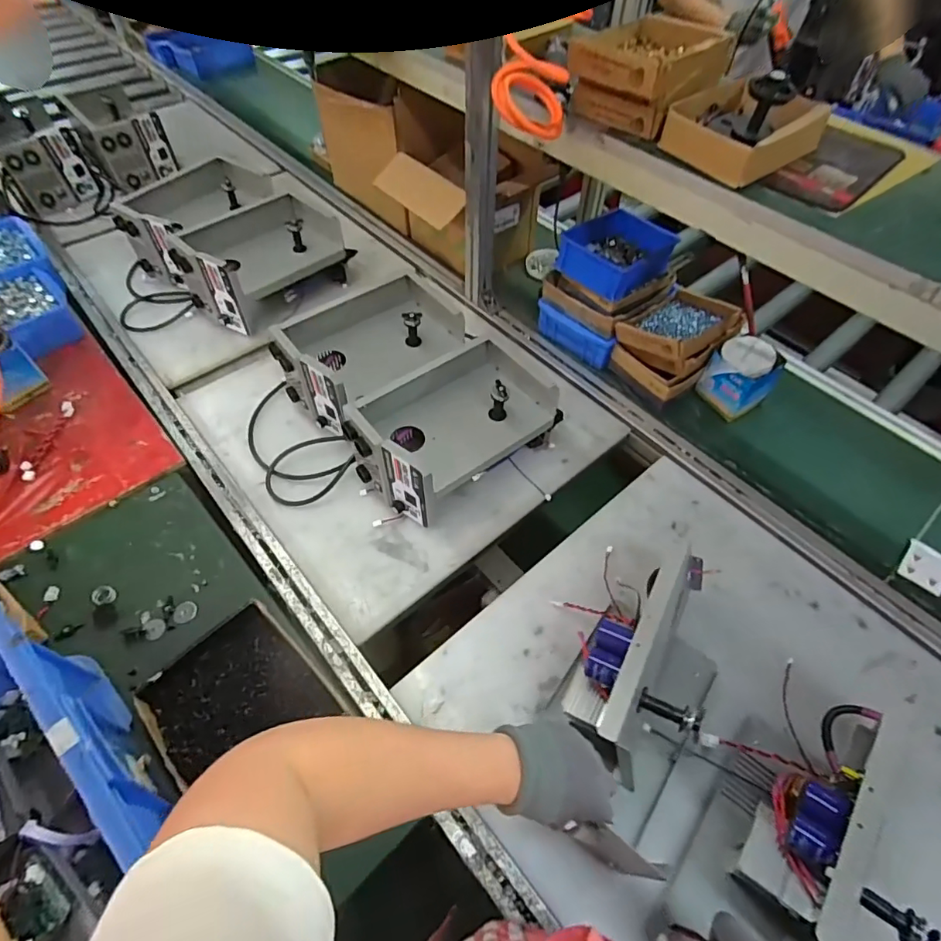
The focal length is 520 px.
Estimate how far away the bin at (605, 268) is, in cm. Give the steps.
Edge pixels: (564, 231), (660, 276)
Actual span ~ 19.3 cm
Apparent span = sqrt((660 - 564)**2 + (276 - 231)**2) = 106 px
Depth = focal length * actual span / apparent span = 520 * 19.3 / 106 = 94.7 cm
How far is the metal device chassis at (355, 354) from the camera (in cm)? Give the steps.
Edge pixels: (299, 400), (440, 301)
Actual span ~ 30.4 cm
Apparent span = sqrt((440 - 299)**2 + (400 - 301)**2) = 172 px
Depth = focal length * actual span / apparent span = 520 * 30.4 / 172 = 91.9 cm
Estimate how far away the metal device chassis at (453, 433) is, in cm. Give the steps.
Edge pixels: (390, 504), (553, 386)
Actual span ~ 32.1 cm
Apparent span = sqrt((553 - 390)**2 + (504 - 386)**2) = 201 px
Depth = focal length * actual span / apparent span = 520 * 32.1 / 201 = 83.0 cm
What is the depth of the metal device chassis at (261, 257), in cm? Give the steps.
Edge pixels: (194, 294), (333, 218)
Actual span ~ 33.2 cm
Apparent span = sqrt((333 - 194)**2 + (294 - 218)**2) = 158 px
Depth = focal length * actual span / apparent span = 520 * 33.2 / 158 = 109.3 cm
